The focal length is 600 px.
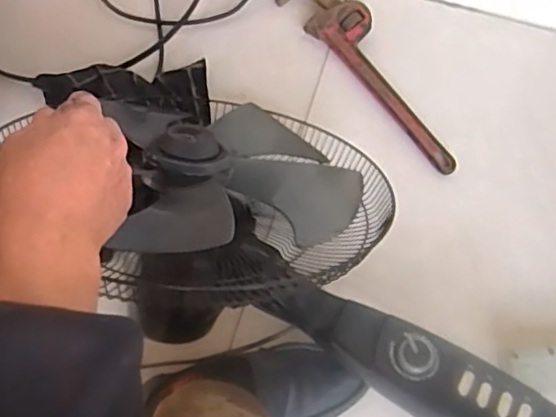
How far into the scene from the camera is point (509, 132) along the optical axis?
2.576 ft

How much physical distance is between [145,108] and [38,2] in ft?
0.819

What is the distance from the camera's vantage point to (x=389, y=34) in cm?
82.8

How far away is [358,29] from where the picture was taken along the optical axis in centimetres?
80.4

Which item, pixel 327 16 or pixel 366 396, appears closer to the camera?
pixel 366 396

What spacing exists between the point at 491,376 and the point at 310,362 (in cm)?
19.2

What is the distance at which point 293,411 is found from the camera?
0.656m

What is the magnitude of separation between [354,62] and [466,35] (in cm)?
16.4

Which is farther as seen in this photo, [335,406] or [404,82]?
[404,82]

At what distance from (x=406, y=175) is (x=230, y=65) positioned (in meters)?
0.286

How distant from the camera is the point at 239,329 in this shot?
71.1 cm

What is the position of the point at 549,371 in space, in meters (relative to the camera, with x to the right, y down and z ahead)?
(0.300, 0.180, 0.688)

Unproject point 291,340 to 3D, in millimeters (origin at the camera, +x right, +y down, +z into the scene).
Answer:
(15, 148, 679)

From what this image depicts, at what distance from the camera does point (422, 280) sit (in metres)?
0.765

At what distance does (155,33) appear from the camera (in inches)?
31.88

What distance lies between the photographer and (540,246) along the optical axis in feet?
2.478

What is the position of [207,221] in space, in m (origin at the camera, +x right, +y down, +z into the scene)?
(-0.057, 0.011, 0.486)

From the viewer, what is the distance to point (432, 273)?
76.7cm

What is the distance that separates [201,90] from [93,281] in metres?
0.516

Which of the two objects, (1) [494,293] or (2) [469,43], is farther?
(2) [469,43]

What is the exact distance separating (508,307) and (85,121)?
590 millimetres

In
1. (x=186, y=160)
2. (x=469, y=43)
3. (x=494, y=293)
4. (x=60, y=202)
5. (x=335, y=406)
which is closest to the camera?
(x=60, y=202)

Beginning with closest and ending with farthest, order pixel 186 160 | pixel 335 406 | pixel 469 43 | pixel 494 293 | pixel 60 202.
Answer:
pixel 60 202, pixel 186 160, pixel 335 406, pixel 494 293, pixel 469 43
